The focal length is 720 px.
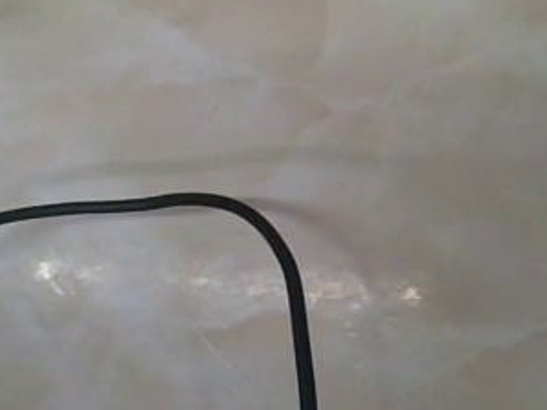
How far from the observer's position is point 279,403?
4.14 inches

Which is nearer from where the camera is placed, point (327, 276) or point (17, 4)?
point (327, 276)

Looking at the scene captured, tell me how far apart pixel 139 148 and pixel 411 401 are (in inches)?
2.26

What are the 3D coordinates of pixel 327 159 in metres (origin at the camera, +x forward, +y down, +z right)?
(0.106, -0.006, 0.008)

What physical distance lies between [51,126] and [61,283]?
0.085ft

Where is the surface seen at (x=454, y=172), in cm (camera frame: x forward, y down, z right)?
(10.1, -0.4, 2.5)

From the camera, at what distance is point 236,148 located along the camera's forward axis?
4.37 inches

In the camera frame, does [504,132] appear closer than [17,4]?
Yes

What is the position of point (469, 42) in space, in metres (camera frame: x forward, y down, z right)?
(0.102, -0.022, 0.027)

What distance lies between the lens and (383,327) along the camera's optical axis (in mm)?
102

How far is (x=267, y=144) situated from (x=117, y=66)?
2.9 centimetres

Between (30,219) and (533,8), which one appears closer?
(533,8)

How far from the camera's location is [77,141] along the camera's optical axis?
4.71 inches

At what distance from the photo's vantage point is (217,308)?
110 mm

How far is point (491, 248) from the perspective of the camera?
9.8cm

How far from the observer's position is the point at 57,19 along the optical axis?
123mm

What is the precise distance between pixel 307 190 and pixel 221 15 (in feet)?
0.099

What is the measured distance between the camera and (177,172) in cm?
11.4

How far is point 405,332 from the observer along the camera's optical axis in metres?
0.100

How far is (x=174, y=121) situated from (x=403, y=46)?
3.7cm

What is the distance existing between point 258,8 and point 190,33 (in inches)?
0.45
